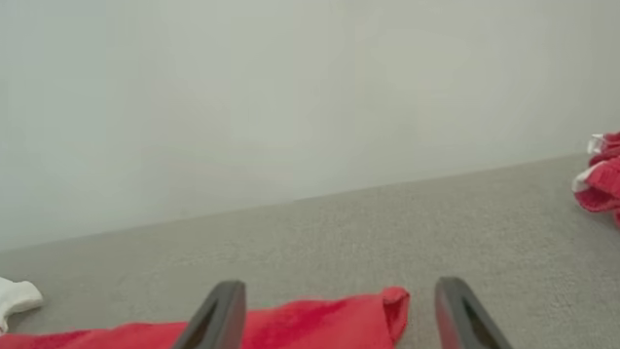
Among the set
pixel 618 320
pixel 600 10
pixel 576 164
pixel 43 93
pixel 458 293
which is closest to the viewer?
pixel 458 293

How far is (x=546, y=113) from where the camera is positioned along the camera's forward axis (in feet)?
1.763

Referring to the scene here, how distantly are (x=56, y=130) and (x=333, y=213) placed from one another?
394mm

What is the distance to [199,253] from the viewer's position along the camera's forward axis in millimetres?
377

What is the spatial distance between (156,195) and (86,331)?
35.2 cm

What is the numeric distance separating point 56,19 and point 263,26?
0.712ft

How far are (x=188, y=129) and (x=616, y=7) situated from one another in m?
0.475

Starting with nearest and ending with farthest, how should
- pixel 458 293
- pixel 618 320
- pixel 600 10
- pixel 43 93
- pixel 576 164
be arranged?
pixel 458 293
pixel 618 320
pixel 576 164
pixel 600 10
pixel 43 93

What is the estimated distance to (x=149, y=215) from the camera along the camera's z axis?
0.647 m

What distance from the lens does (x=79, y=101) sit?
59.5 cm

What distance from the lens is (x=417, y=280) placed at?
0.282m

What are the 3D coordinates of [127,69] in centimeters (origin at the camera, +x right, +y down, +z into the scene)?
(-19.8, -11.0, 57.4)

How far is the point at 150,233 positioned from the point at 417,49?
32.7 cm

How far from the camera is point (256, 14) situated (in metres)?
0.536

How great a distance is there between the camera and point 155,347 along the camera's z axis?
0.271 meters

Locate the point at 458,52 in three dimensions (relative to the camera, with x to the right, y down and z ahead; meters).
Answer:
(0.157, -0.127, 0.526)

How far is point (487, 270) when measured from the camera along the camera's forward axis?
10.89 inches

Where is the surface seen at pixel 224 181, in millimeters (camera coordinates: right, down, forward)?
(-106, 11, 616)

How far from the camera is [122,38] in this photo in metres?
0.561

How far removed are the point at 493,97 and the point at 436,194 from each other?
8.14 inches

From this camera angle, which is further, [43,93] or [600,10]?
[43,93]

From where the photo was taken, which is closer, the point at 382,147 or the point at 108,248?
the point at 108,248

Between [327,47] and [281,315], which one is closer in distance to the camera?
[281,315]
